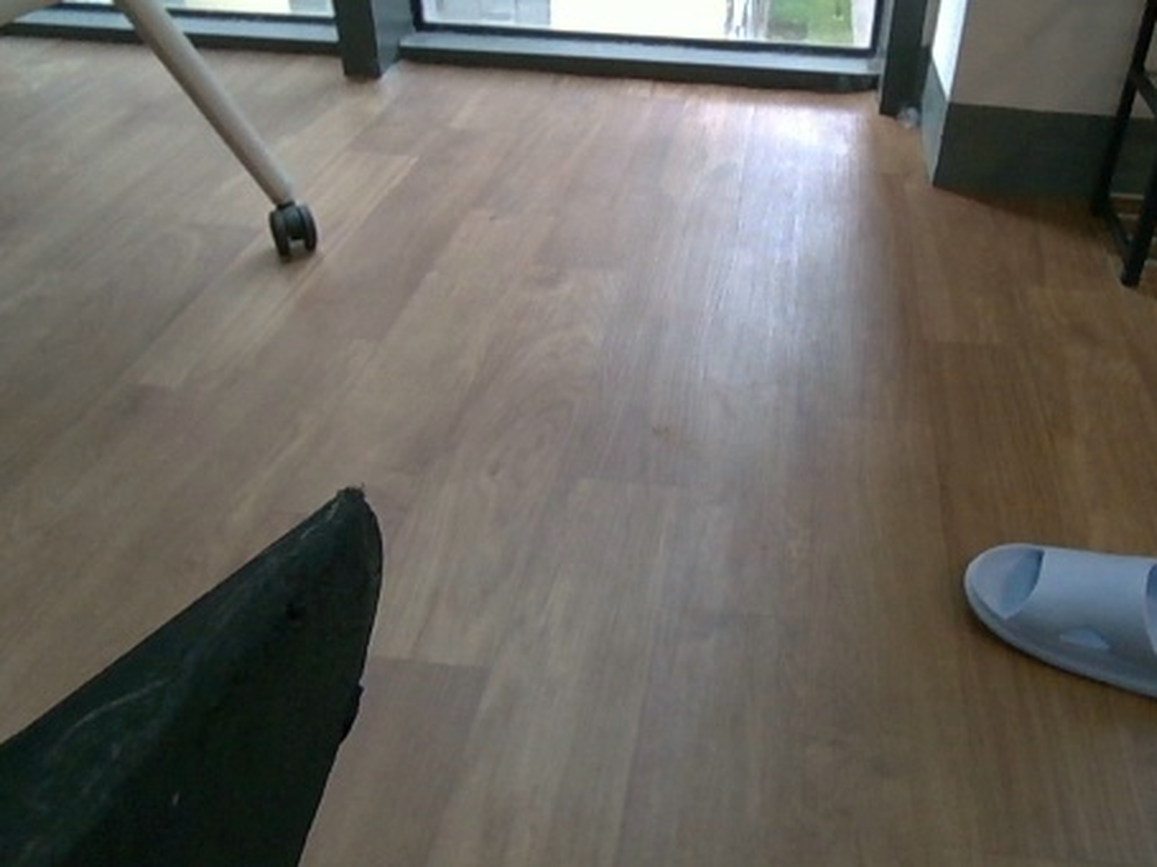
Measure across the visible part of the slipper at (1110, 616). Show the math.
Real span ≈ 8.0 cm
Edges: (1092, 675), (1130, 556)
Apparent span = √((1130 - 1092)² + (675 - 556)²) = 125 px
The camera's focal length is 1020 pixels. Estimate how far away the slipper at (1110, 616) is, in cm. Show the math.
Depth = focal length · real span / apparent span = 1020 · 8.0 / 125 = 65.3 cm
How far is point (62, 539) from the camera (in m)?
0.76
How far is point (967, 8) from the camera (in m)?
1.18
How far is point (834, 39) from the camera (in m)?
1.78
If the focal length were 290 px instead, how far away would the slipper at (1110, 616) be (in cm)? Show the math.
Depth = focal length · real span / apparent span = 290 · 8.0 / 125 = 18.6 cm
